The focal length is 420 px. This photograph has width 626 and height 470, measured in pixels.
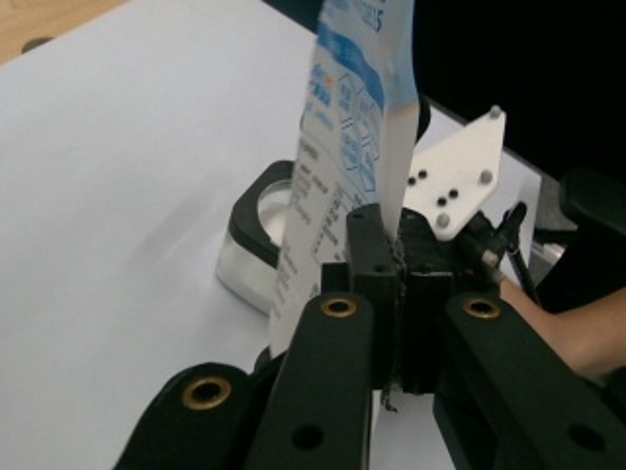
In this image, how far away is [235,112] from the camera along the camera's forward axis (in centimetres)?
42.0

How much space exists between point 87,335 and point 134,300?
35 mm

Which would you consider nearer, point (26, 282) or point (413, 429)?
point (26, 282)

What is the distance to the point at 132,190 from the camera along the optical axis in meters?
0.34

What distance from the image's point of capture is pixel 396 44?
93mm

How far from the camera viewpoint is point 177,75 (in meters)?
0.42

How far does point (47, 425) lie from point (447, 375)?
0.25 m

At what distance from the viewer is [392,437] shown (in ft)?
0.97

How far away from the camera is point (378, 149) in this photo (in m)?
0.11

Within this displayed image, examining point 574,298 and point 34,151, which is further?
point 574,298

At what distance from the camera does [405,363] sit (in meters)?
0.09

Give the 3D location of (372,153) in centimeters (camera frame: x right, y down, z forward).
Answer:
(1.7, -2.3, 11.7)

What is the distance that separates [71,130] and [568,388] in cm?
38.8

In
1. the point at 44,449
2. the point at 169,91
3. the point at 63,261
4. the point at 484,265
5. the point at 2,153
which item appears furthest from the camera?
the point at 169,91

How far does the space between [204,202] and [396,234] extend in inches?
10.81

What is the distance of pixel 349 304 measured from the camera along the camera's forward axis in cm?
7.8

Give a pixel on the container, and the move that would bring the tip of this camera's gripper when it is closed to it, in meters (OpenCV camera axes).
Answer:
(259, 239), offset (-0.049, -0.004, 0.144)

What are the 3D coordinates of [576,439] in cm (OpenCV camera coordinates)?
(3.3, 2.5, 5.0)
